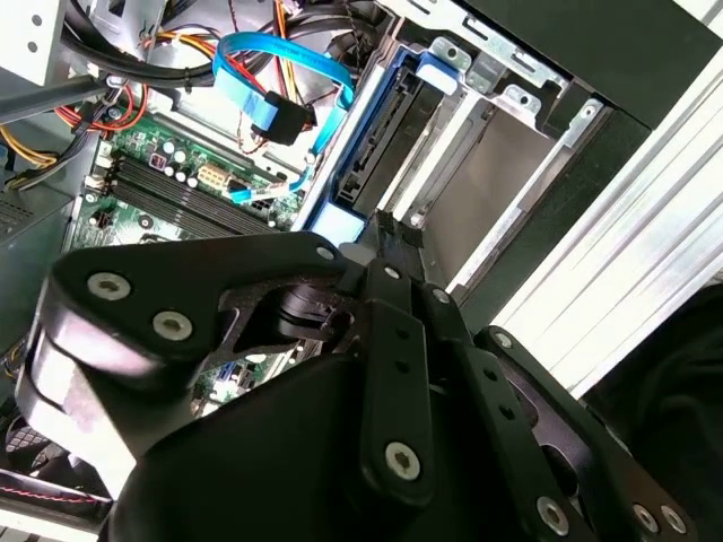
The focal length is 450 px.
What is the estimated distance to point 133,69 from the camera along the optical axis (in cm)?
24.5

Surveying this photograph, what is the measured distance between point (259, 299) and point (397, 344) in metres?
0.032

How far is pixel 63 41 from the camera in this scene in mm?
206

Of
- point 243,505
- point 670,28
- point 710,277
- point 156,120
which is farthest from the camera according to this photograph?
point 710,277

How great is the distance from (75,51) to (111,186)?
0.140 metres

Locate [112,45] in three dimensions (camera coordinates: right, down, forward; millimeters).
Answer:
(-133, -120, 238)

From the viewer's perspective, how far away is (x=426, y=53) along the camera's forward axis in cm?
17.5

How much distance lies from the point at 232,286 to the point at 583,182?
0.157m

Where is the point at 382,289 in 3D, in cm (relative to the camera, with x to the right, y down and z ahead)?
(0.6, 0.5, 11.4)

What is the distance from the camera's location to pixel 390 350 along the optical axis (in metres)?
0.087

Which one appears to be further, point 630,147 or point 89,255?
point 630,147

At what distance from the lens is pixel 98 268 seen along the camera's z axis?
0.239ft

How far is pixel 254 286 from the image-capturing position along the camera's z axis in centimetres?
9.3

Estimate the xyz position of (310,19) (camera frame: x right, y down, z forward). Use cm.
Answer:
(-2.7, -13.8, 24.5)

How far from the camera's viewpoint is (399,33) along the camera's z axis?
20.0cm

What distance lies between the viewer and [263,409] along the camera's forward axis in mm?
71

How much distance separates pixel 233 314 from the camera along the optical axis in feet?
0.309

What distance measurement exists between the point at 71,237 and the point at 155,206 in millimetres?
89

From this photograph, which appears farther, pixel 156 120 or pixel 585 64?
pixel 156 120

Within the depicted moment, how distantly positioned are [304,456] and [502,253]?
0.156 m

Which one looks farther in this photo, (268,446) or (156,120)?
(156,120)

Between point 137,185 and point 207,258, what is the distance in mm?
295

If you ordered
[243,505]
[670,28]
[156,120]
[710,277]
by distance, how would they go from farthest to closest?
[710,277] > [156,120] > [670,28] > [243,505]
